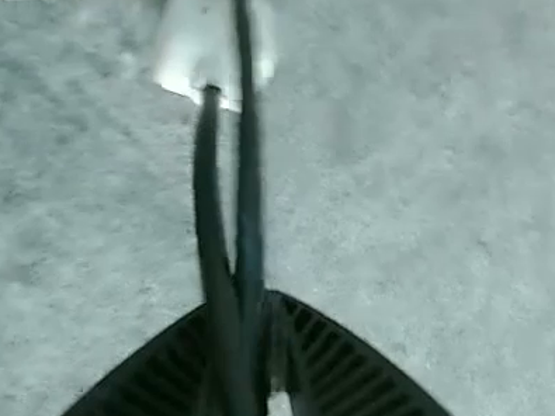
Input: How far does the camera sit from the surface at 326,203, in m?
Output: 0.241 meters
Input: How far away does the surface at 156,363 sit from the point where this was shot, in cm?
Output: 10.6 centimeters
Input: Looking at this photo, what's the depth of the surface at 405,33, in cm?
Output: 23.1 centimeters
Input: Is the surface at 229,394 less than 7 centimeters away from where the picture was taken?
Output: No
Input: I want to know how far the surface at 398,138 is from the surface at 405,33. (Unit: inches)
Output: 1.6 inches
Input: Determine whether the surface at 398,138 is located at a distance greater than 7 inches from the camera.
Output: Yes
